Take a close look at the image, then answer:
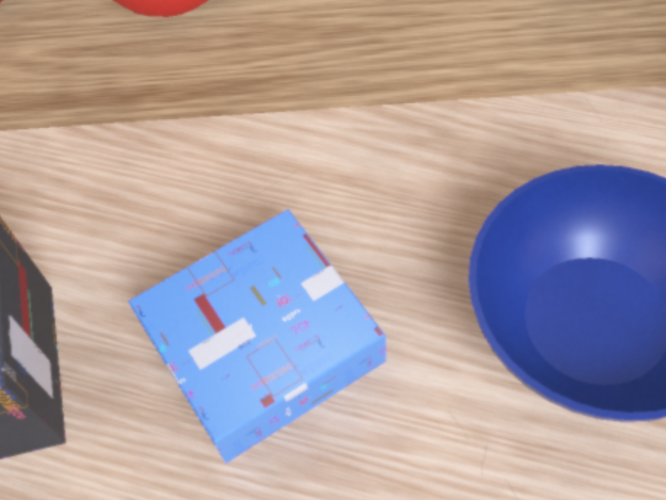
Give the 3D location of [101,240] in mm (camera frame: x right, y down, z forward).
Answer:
(-110, -4, 412)

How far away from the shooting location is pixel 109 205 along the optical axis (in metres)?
0.422

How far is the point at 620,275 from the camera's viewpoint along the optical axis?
1.257ft

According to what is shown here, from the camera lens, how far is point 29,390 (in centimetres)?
33.0

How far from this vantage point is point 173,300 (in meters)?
0.362

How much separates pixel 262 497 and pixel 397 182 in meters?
0.162

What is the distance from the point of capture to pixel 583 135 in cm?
42.7

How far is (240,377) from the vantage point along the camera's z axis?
0.342 metres

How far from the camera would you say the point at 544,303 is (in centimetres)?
37.8

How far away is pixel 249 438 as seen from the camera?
1.138 feet

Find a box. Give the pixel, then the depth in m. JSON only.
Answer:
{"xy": [259, 333], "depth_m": 0.352}

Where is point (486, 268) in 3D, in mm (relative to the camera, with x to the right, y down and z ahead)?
(64, 8, 365)

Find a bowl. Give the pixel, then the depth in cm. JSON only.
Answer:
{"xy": [617, 292], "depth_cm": 37.9}

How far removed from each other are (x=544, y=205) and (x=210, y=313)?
0.151 meters
